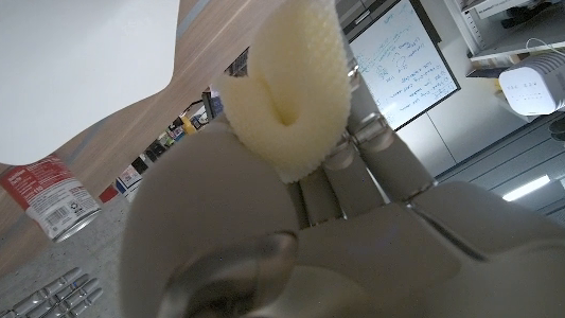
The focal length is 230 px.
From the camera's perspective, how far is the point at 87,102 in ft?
0.87

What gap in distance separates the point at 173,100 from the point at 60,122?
0.819ft

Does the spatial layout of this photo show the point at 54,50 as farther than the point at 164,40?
No

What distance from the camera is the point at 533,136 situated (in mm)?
2004

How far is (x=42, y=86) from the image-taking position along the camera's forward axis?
20.5 centimetres

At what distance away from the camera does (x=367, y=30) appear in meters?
1.87

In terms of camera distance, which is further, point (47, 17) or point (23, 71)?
point (23, 71)

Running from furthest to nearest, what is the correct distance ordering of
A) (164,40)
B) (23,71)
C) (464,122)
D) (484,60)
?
(464,122) > (484,60) > (164,40) > (23,71)

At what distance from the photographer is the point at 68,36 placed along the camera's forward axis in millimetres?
182

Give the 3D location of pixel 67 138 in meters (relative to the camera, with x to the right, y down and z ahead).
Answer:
(-0.266, -0.023, 0.281)

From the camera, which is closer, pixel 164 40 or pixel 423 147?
pixel 164 40

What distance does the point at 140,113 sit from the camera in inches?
17.09

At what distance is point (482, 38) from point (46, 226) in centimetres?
257.0

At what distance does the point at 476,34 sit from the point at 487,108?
2.175ft

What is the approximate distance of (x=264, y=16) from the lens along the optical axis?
46.6 centimetres

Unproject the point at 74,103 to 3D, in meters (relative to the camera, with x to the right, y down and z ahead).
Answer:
(-0.228, -0.056, 0.250)

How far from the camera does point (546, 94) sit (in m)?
1.38

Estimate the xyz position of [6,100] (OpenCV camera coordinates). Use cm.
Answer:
(-23.0, -4.5, 18.8)

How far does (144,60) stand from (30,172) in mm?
208

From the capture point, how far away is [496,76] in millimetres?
1785

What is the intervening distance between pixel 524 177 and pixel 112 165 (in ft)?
8.28

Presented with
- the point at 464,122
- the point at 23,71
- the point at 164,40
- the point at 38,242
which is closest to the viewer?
the point at 23,71

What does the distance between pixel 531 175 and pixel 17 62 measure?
8.385ft
